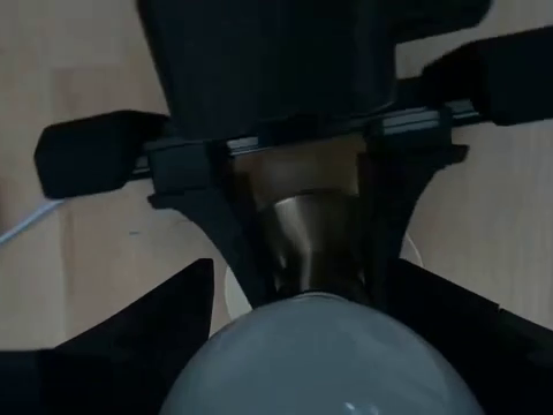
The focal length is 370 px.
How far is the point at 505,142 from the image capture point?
17.4 centimetres

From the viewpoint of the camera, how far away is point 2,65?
0.195 m

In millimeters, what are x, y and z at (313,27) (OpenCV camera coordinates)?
(7, -35, 72)

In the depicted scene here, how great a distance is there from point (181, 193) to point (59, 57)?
12.6 centimetres

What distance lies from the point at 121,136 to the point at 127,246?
96mm

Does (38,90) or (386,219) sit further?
(38,90)

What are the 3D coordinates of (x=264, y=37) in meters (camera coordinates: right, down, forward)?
(-0.002, -0.033, 0.073)

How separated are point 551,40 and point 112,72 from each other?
7.20 inches

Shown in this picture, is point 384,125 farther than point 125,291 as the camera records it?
No

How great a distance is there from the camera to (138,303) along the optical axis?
2.92 inches

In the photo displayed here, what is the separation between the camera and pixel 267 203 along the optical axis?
18.9 cm

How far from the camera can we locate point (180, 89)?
78 mm

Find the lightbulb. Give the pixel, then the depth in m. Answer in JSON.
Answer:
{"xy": [304, 364], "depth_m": 0.060}

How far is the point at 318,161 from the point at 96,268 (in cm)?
13.6

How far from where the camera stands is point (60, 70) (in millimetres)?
192

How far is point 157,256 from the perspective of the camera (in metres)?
0.200

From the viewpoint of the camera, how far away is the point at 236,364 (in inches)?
2.42
